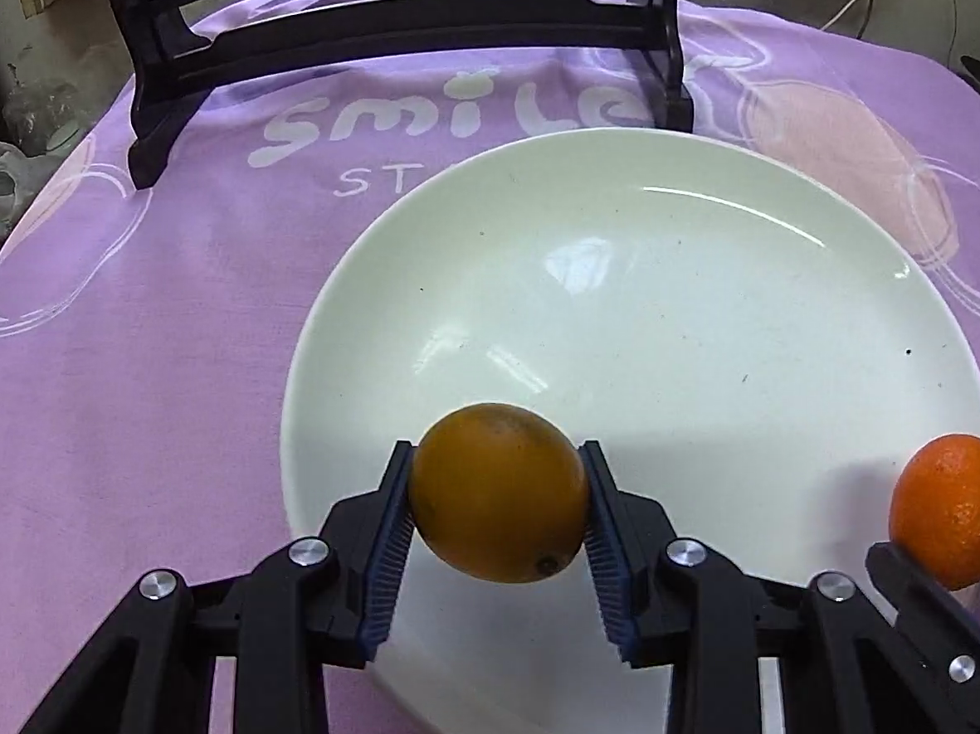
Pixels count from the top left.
Verify: width of the orange at (500, 498) > 0.7 inches? Write 1 for yes and 0 for no.
=> 1
Which has more distance from the camera: the purple cloth or the orange at (500, 498)?
=> The purple cloth.
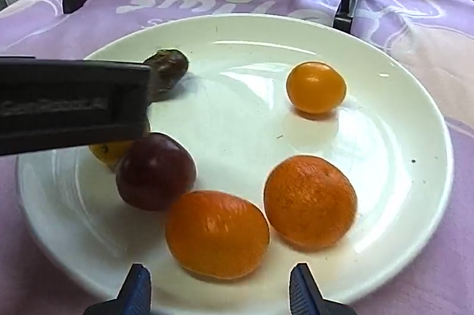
Verify: width of the smaller orange fruit at (316, 88) > 0.86 inches? Write 1 for yes and 0 for no.
=> 1
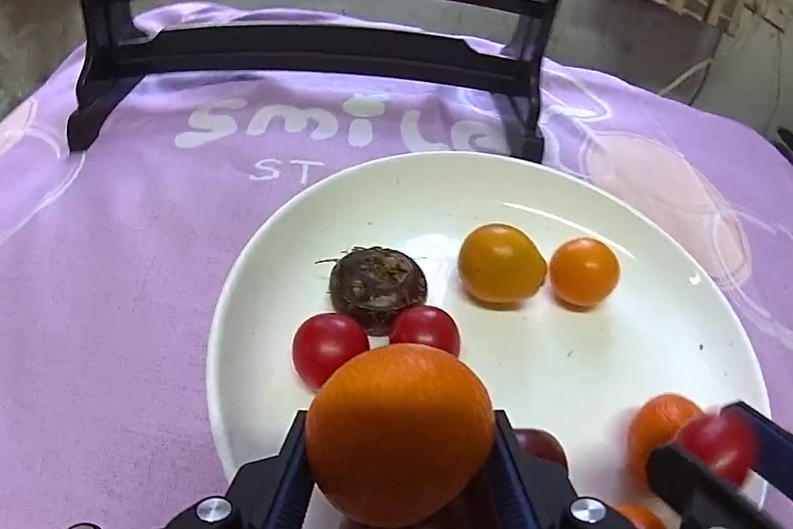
Verify: width of the big orange at (400, 427) > 3 inches? Write 1 for yes and 0 for no.
=> 0
